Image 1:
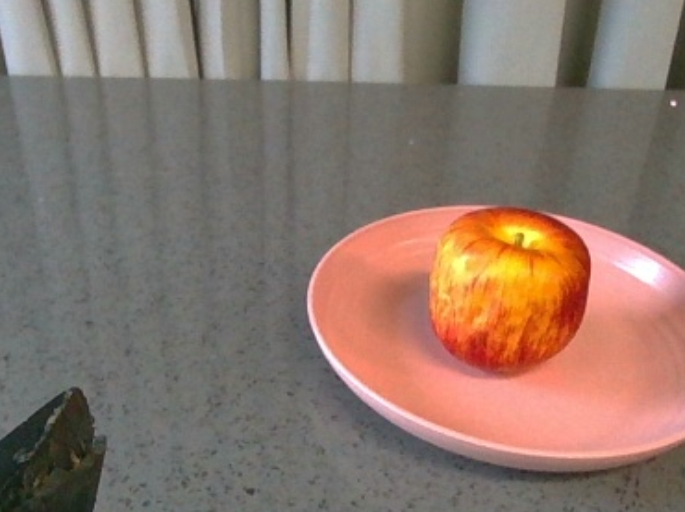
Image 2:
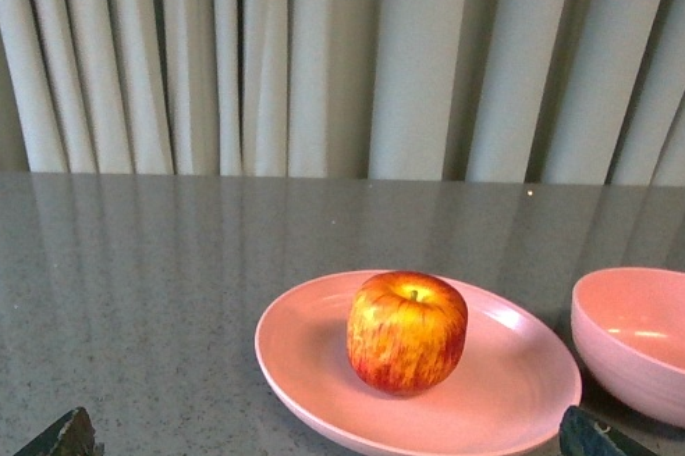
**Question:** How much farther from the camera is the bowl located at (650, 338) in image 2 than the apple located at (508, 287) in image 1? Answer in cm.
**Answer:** 8.4

